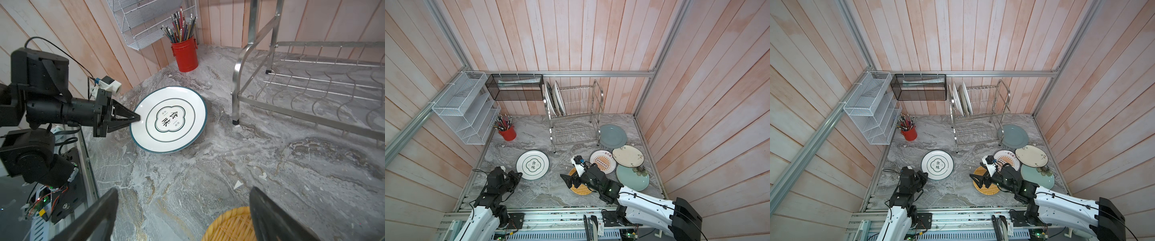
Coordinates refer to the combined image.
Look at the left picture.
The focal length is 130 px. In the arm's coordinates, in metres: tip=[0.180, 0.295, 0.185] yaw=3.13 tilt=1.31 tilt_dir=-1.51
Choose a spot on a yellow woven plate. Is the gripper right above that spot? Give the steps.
Yellow woven plate: pixel (229, 227)
Spot straight below the gripper: (208, 235)
Error right in the image ≈ 0.031 m
Error up in the image ≈ 0.007 m
Image right, in the arm's axes = (cos(yaw), sin(yaw)) = (cos(3.13), sin(3.13)) = (-1.000, 0.012)
Image up, in the arm's axes = (-sin(yaw), cos(yaw)) = (-0.012, -1.000)
Move = error right * image right + error up * image up = 0.031 * (-1.000, 0.012) + 0.007 * (-0.012, -1.000) = (-0.031, -0.007) m
Goal = tip + move = (0.180, 0.295) + (-0.031, -0.007) = (0.149, 0.288) m
Length of the move = sqrt((-0.031)^2 + (-0.007)^2) = 0.032 m
Lined up (within 0.02 m)? 0.032 >= 0.02, so no
